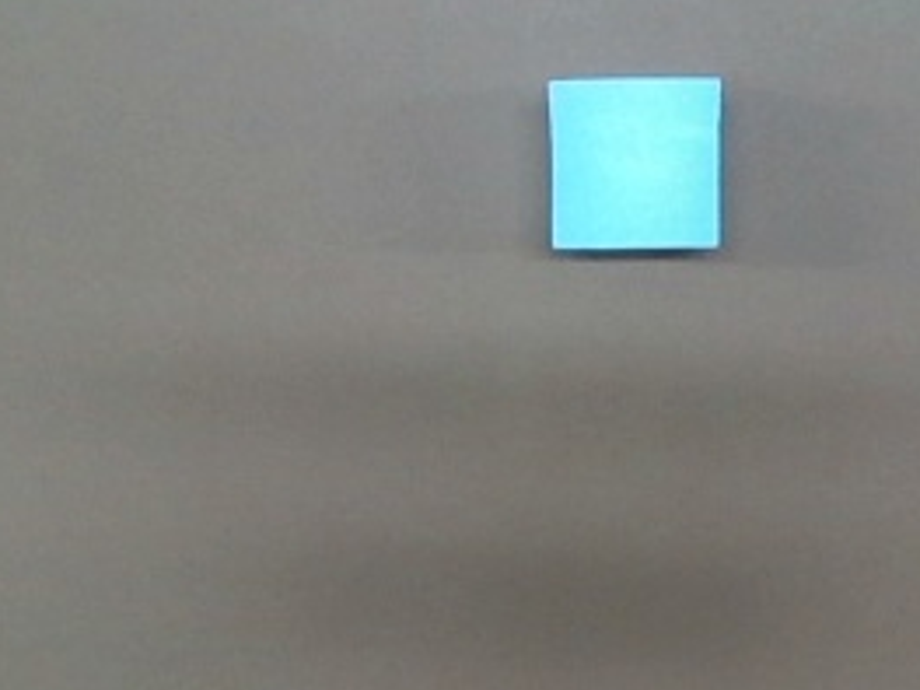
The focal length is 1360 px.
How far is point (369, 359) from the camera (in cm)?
56.3
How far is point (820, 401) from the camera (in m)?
0.56
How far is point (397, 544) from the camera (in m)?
0.58
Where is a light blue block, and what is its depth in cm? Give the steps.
Location: (634, 134)
Edge pixels: (636, 78), (636, 250)
Size in the image = 250 - 78 = 172 px
Physical size ~ 6.3 cm
Distance from the camera = focal length * physical size / size in the image = 1360 * 6.3 / 172 = 49.8 cm
